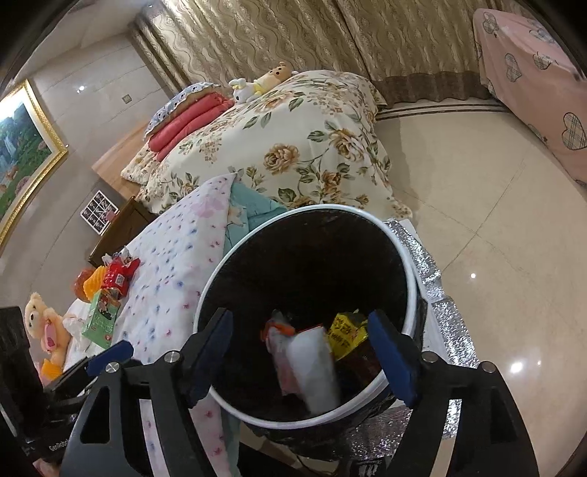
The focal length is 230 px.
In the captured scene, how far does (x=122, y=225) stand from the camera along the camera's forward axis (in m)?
1.158

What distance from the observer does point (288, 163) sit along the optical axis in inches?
31.92

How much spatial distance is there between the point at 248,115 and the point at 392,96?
1.302m

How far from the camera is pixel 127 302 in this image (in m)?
0.266

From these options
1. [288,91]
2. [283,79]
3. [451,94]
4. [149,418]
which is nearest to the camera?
[149,418]

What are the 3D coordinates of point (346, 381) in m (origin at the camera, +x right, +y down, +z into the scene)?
(0.045, 0.120, 0.182)

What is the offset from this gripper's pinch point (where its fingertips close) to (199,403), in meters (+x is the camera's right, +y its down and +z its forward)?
(-0.083, 0.090, 0.015)

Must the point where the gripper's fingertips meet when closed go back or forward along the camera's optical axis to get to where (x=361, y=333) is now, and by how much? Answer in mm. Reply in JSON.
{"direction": "forward", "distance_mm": 72}

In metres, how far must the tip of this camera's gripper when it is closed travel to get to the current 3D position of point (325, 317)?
0.168

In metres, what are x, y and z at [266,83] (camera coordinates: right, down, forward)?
(-0.181, -0.951, 1.004)

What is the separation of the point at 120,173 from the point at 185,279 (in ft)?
5.800

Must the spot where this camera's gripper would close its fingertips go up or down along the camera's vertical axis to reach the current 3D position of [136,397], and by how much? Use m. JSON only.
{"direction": "down", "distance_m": 0.021}

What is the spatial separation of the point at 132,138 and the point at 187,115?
0.803 metres

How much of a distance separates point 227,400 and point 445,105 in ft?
6.440

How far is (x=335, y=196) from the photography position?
843 mm

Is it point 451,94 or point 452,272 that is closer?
point 452,272

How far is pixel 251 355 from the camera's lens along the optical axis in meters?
0.239

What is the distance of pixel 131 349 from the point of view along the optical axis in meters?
0.160

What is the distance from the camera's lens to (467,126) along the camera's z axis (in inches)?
36.43

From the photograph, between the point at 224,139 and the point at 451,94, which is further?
the point at 451,94

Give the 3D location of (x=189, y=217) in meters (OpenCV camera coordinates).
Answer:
(-0.167, -0.054, 0.317)

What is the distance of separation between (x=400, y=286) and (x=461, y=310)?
0.497 meters

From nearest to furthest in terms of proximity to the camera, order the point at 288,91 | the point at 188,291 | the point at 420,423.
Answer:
the point at 420,423 → the point at 188,291 → the point at 288,91

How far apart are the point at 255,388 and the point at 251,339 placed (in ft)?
0.220

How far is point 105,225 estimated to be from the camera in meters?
1.140

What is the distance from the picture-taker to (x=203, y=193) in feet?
1.199

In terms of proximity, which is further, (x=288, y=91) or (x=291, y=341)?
(x=288, y=91)
